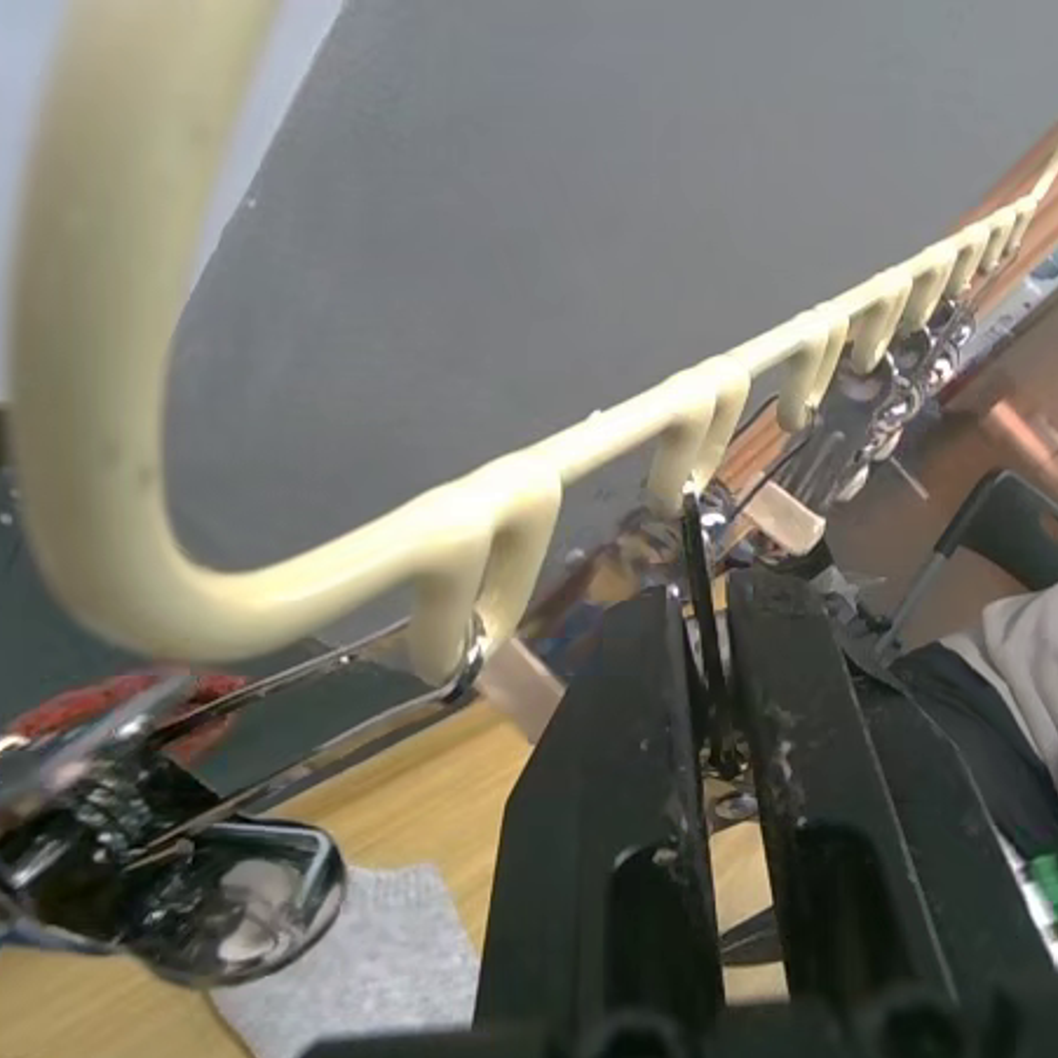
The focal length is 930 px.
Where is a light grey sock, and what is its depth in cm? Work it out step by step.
Position in the image: (392, 967)
Edges: (220, 1009), (463, 930)
Size in the image = sqrt((463 - 220)**2 + (1009 - 930)**2) = 256 px
Actual size ~ 9.2 cm
Distance = focal length * actual size / size in the image = 930 * 9.2 / 256 = 33.4 cm
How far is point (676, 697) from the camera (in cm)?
7.8
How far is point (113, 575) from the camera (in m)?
0.068
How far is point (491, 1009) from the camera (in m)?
0.062
